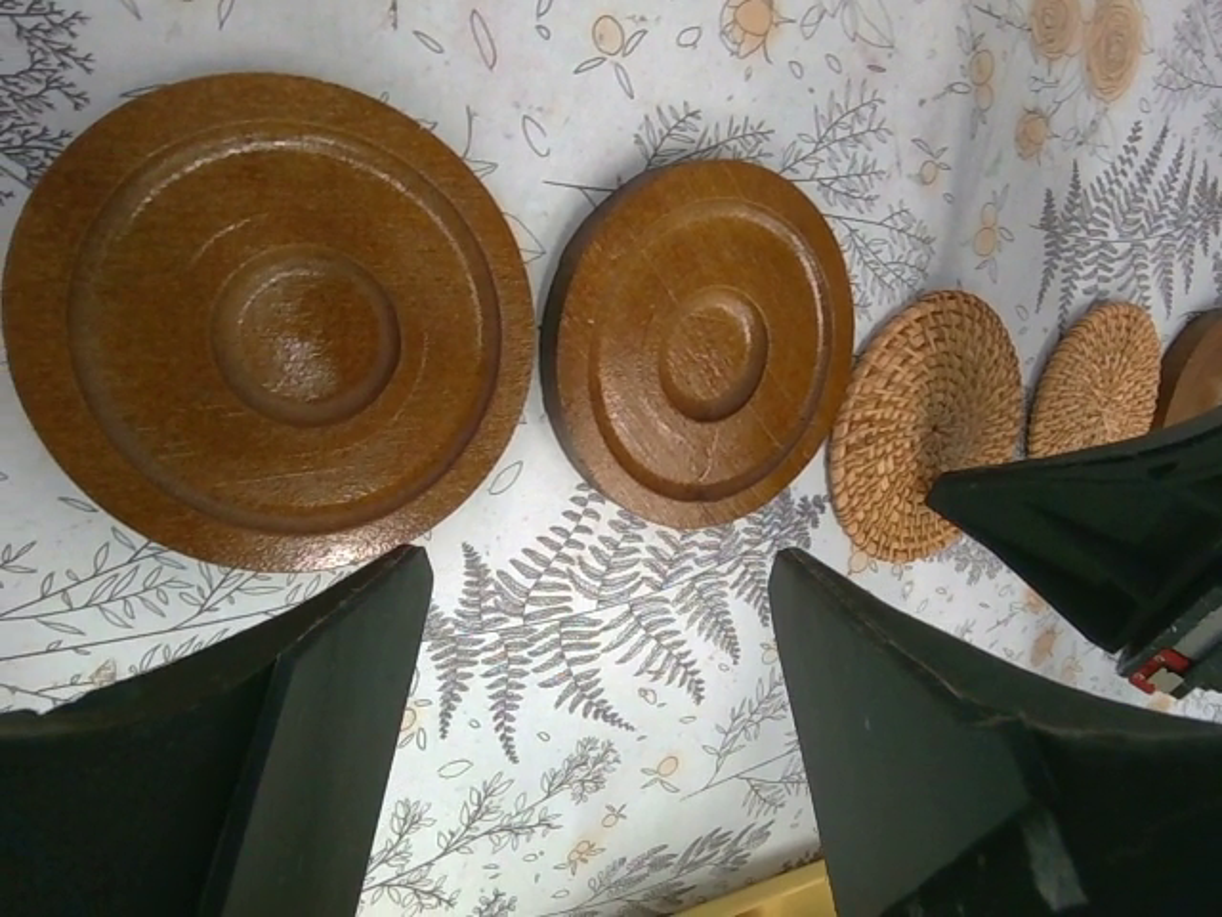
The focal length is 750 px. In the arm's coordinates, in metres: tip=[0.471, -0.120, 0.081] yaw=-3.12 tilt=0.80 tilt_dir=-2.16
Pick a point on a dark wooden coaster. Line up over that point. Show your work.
Dark wooden coaster: pixel (270, 316)
Where the gripper would land: (476, 483)
Gap right in the image ≈ -0.049 m
Gap up in the image ≈ 0.047 m
Image right, in the arm's axes = (cos(yaw), sin(yaw)) = (cos(-3.12), sin(-3.12)) = (-1.000, -0.022)
Image up, in the arm's axes = (-sin(yaw), cos(yaw)) = (0.022, -1.000)
Move = gap right · image right + gap up · image up = -0.049 · (-1.000, -0.022) + 0.047 · (0.022, -1.000) = (0.050, -0.046) m
Goal = tip + move = (0.471, -0.120) + (0.050, -0.046) = (0.521, -0.166) m
Length of the move = √(0.050² + (-0.046)²) = 0.068 m
Lined up before moving (within 0.02 m)? 0.068 ≥ 0.02, so no
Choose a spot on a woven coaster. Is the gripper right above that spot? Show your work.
Woven coaster: pixel (930, 409)
Where the gripper would land: (476, 483)
Gap right in the image ≈ 0.178 m
Gap up in the image ≈ 0.007 m
Image right, in the arm's axes = (cos(yaw), sin(yaw)) = (cos(-3.12), sin(-3.12)) = (-1.000, -0.022)
Image up, in the arm's axes = (-sin(yaw), cos(yaw)) = (0.022, -1.000)
Move = gap right · image right + gap up · image up = 0.178 · (-1.000, -0.022) + 0.007 · (0.022, -1.000) = (-0.178, -0.011) m
Goal = tip + move = (0.471, -0.120) + (-0.178, -0.011) = (0.293, -0.131) m
Length of the move = √((-0.178)² + (-0.011)²) = 0.178 m
Lined up (within 0.02 m)? 0.178 ≥ 0.02, so no
